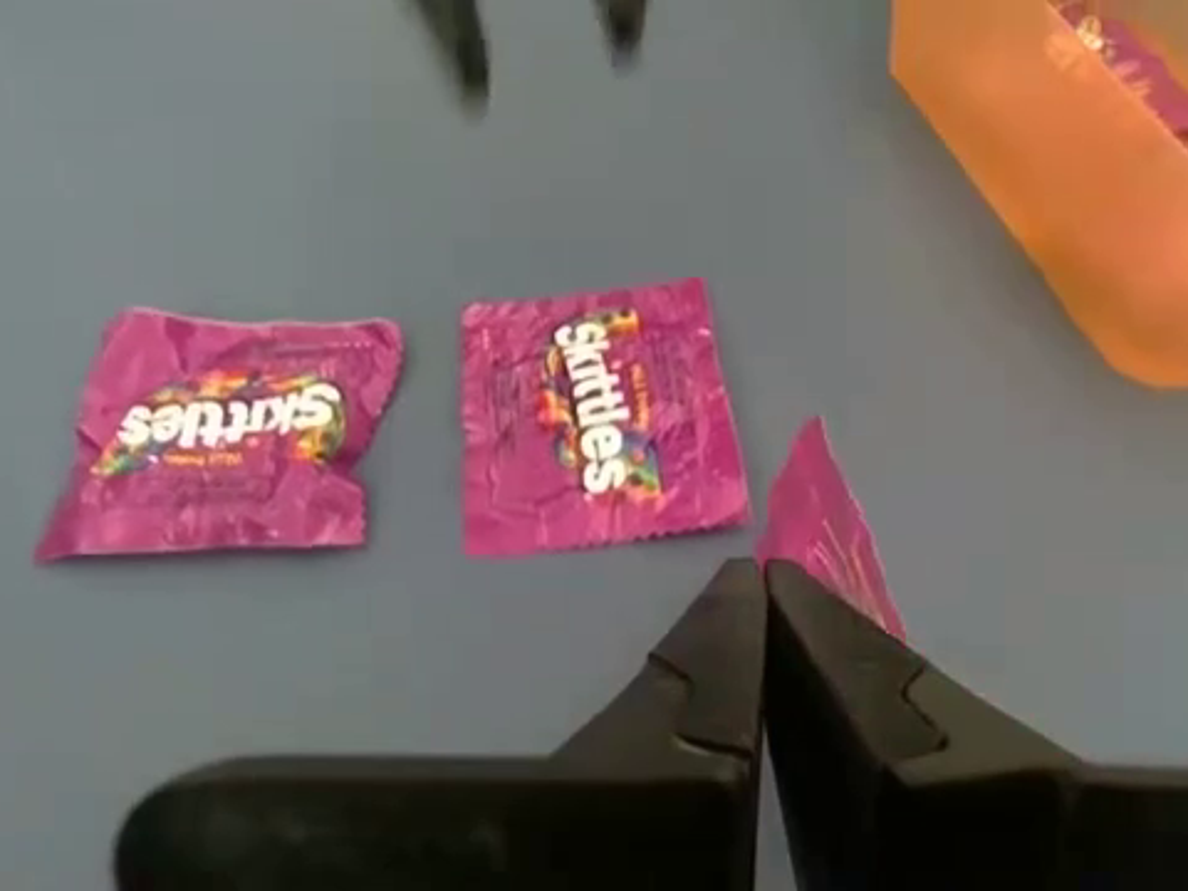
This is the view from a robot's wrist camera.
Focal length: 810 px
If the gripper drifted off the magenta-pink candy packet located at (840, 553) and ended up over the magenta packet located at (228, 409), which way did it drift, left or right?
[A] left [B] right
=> A
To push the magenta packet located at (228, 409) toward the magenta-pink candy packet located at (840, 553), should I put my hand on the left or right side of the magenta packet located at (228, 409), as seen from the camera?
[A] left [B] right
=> A
